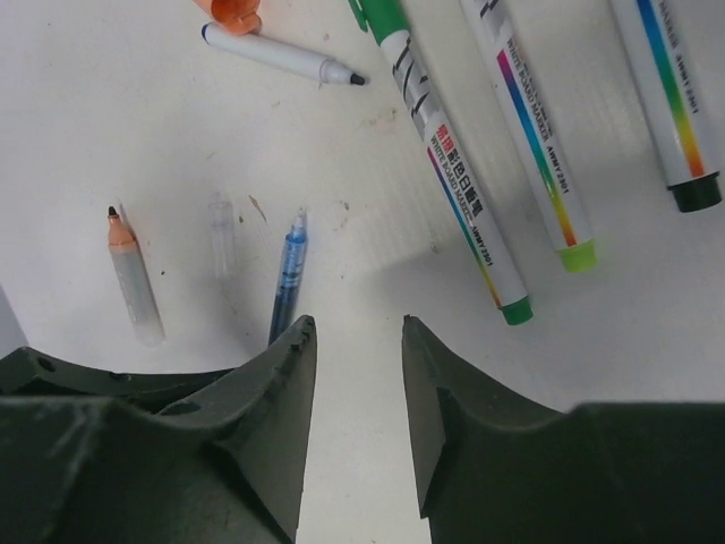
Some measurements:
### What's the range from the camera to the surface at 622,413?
3.4 cm

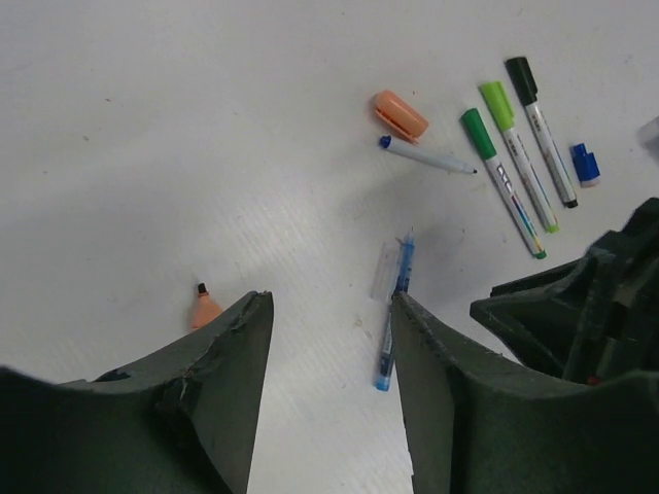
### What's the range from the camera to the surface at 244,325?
10.6 cm

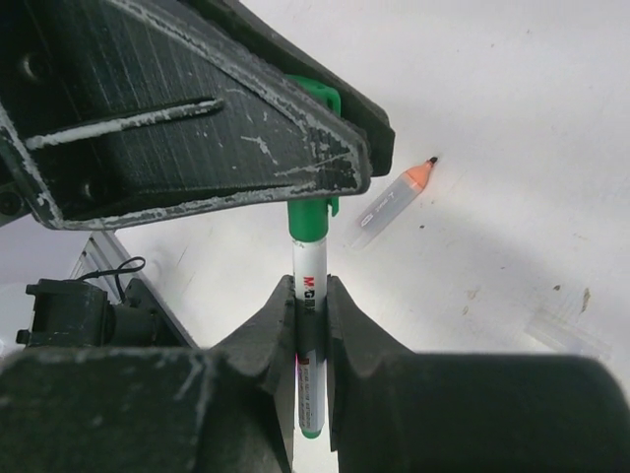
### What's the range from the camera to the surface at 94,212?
9.9 cm

